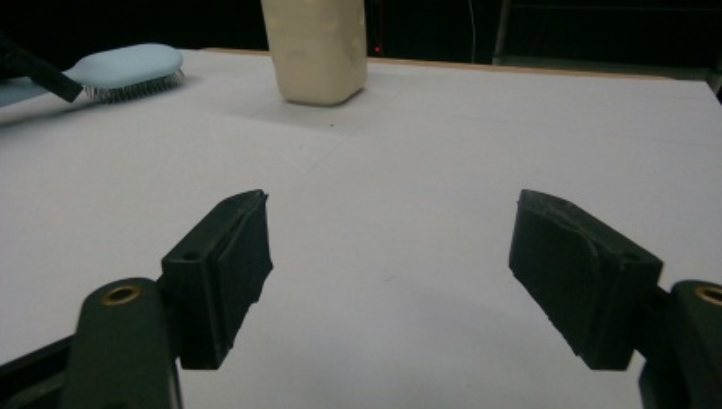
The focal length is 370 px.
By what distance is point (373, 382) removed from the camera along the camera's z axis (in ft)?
0.465

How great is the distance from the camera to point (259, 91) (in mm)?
437

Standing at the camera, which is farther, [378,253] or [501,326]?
[378,253]

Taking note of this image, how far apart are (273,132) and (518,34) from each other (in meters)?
1.446

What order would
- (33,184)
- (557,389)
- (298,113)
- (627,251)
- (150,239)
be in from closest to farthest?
(627,251) → (557,389) → (150,239) → (33,184) → (298,113)

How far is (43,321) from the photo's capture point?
0.575ft

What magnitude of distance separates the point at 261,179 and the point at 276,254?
0.274 feet

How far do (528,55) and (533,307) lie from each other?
157.6cm

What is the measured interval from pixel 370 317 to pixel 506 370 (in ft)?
0.193

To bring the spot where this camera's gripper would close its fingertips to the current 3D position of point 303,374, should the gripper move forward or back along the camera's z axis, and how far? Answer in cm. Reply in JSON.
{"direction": "forward", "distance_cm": 3.3}

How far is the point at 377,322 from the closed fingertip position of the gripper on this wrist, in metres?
0.067

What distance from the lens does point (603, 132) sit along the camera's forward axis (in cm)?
29.8

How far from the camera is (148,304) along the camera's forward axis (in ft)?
0.209

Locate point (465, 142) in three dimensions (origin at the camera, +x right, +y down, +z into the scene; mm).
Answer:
(85, -51, 296)

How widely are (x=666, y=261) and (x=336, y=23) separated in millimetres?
297

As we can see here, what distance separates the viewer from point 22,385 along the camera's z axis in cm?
6.0

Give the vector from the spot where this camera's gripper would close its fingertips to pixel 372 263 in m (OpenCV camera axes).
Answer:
(-0.002, 0.022, 0.081)

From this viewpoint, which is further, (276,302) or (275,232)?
(275,232)

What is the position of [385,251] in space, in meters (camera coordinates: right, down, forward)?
(0.014, 0.025, 0.199)

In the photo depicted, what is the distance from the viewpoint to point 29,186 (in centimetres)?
28.2

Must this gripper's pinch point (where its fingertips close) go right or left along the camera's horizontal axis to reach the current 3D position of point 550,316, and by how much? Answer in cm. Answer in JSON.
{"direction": "right", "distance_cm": 3.7}

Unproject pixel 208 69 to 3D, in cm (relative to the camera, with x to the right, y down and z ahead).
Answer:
(-22.0, -19.9, 53.6)

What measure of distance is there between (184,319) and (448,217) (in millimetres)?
174

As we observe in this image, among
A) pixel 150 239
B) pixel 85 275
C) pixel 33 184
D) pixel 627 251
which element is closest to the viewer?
pixel 627 251

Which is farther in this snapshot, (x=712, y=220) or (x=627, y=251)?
(x=712, y=220)

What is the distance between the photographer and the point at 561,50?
4.653 feet

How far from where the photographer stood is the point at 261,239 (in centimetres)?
9.5
